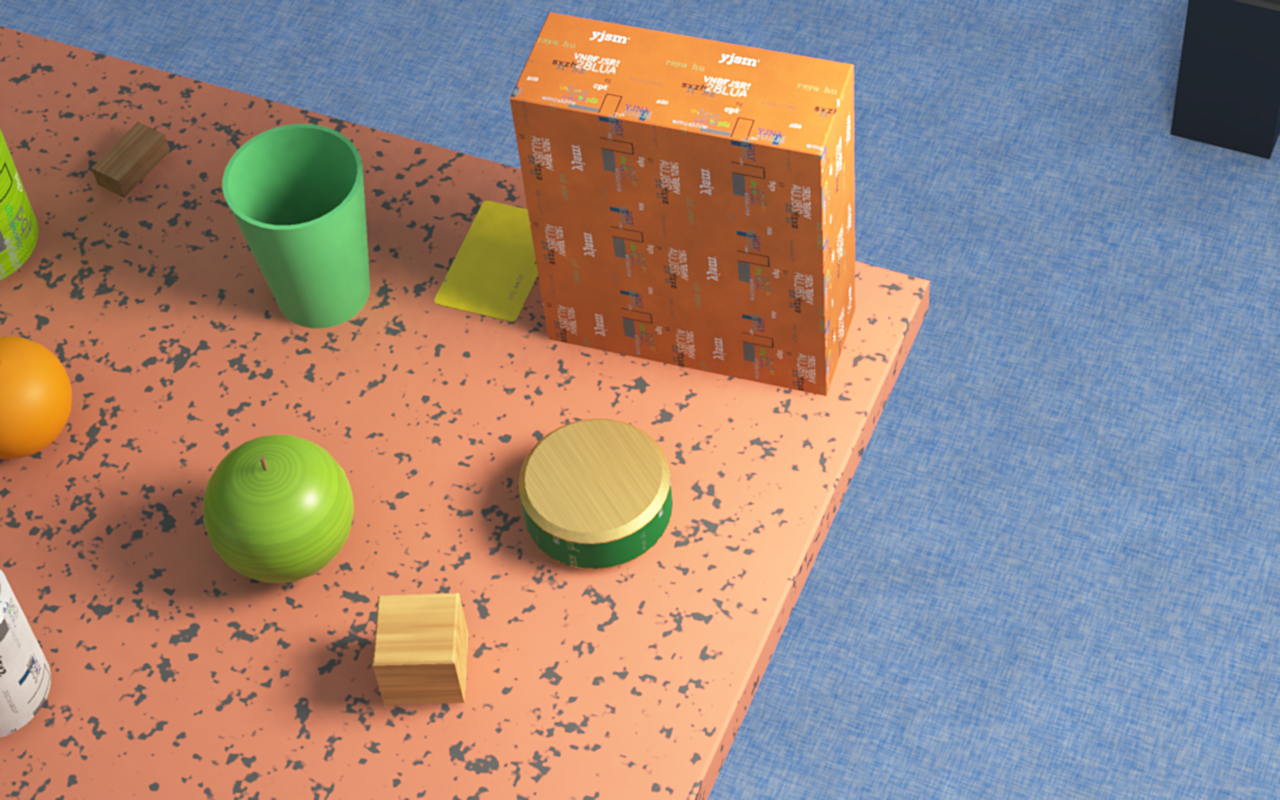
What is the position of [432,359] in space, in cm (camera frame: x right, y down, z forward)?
(-12.4, -2.4, 154.4)

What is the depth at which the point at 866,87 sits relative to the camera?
293.2 cm

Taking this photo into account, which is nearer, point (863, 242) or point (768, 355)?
point (768, 355)

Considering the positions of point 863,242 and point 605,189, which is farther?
point 863,242

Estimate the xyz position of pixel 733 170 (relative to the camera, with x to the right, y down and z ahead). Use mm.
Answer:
(50, -122, 1370)

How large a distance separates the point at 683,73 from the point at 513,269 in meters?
0.24

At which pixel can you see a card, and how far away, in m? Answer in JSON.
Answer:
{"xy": [492, 265], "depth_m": 1.583}

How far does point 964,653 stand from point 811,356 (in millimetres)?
1058

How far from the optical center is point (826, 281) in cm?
142.9

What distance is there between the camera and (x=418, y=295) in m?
1.57

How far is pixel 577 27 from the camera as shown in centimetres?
140.6

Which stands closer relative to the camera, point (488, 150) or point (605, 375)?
point (605, 375)

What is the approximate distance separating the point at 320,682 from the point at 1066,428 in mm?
1365

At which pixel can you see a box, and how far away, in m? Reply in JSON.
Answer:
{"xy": [690, 199], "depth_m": 1.400}

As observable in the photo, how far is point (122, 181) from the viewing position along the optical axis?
1631mm

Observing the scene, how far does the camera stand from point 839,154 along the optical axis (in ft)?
4.56

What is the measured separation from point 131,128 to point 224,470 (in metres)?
0.33

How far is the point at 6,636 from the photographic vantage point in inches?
53.28

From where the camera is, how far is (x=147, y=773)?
54.67 inches
